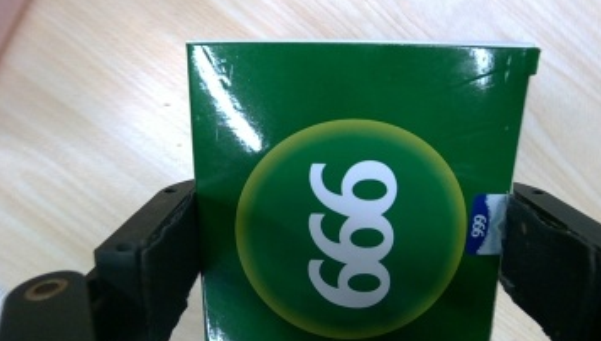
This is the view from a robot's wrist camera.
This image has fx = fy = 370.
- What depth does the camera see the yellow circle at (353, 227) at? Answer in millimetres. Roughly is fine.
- The camera is 85 millimeters from the yellow circle at (353, 227).
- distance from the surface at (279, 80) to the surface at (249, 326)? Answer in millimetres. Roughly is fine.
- It's about 62 millimeters.
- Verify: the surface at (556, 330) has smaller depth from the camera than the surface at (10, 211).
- yes
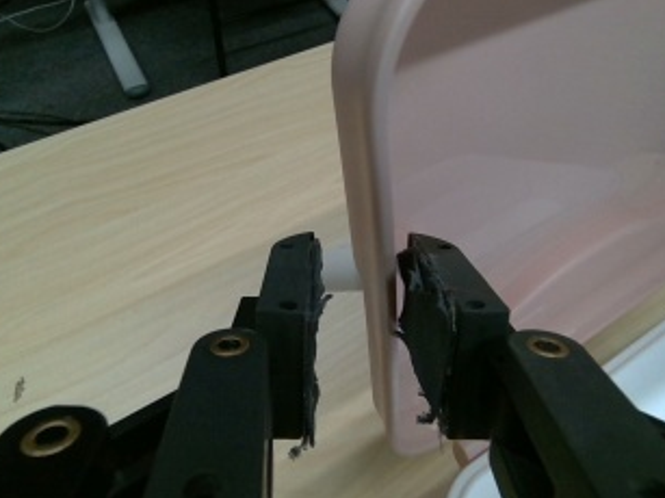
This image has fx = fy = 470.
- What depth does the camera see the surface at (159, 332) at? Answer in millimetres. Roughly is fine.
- The camera is 319 millimeters from the surface at (159, 332).
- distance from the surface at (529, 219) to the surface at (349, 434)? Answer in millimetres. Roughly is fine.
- It's about 177 millimeters.
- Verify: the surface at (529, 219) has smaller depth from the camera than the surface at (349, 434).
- yes
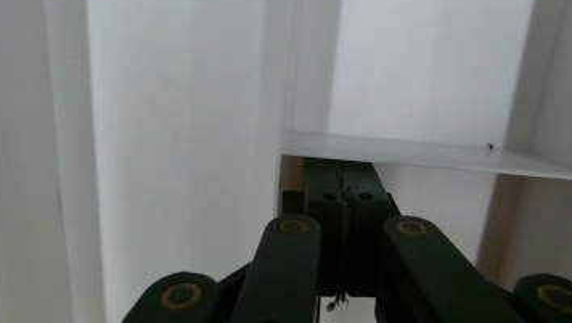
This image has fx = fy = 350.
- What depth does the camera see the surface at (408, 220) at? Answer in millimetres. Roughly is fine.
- The camera is 76 millimeters from the surface at (408, 220).
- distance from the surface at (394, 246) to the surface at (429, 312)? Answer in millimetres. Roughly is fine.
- It's about 16 millimeters.
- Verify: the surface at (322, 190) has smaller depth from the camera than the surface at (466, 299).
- no
